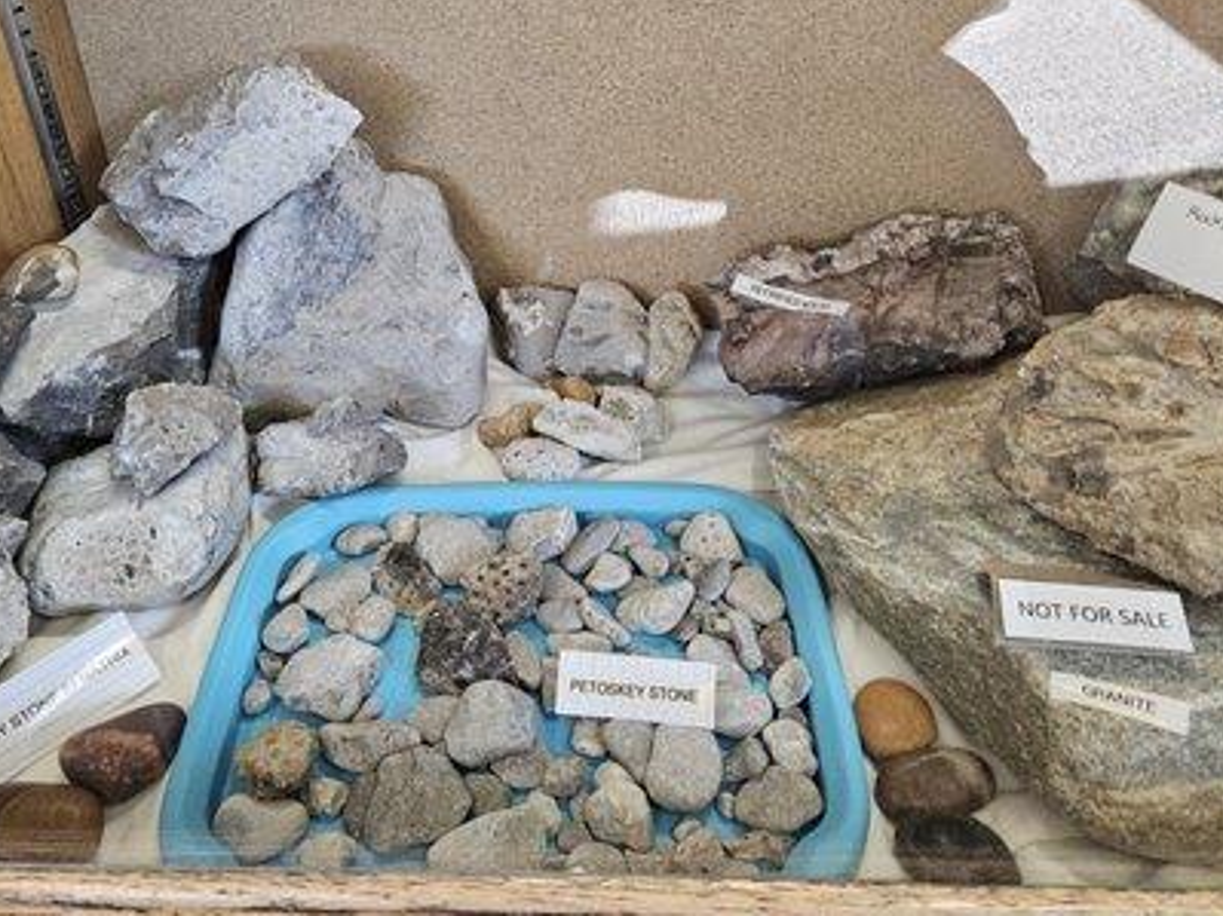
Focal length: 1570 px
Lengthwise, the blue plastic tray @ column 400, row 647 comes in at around 0.308 m.
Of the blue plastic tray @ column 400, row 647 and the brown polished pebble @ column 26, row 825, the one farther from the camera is the blue plastic tray.
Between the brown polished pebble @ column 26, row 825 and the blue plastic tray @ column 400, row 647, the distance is 0.194 m.
